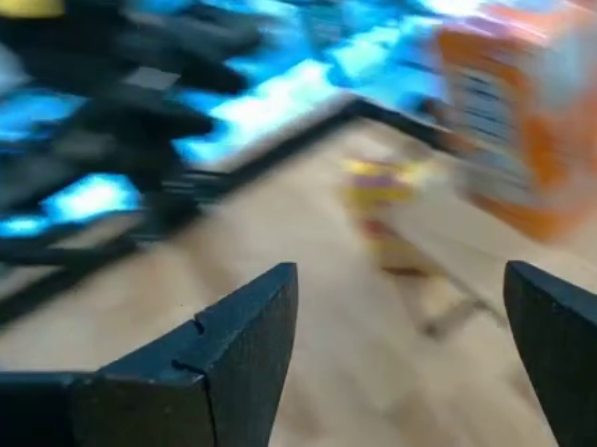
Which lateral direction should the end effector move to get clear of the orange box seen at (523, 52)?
left
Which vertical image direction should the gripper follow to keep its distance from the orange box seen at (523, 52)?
down
